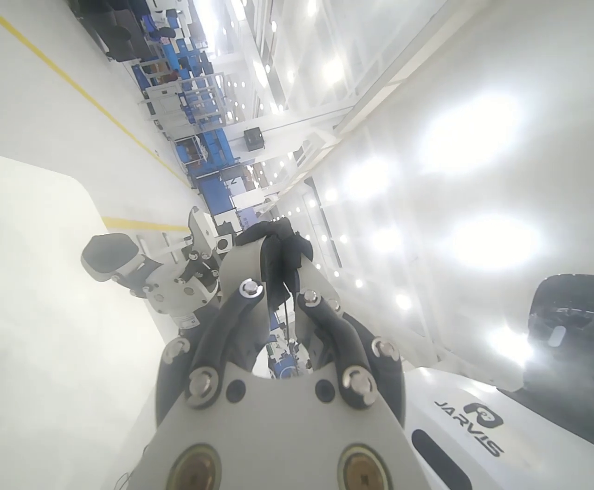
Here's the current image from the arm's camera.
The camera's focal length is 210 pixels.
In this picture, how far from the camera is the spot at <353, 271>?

About 6.21 meters.

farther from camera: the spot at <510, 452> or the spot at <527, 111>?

The spot at <527, 111>.

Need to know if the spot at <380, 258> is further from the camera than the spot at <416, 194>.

Yep.

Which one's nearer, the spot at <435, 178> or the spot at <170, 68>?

The spot at <435, 178>.

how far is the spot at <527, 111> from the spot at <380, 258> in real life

About 3.39 meters.

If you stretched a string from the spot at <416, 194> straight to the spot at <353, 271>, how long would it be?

About 2.90 meters.

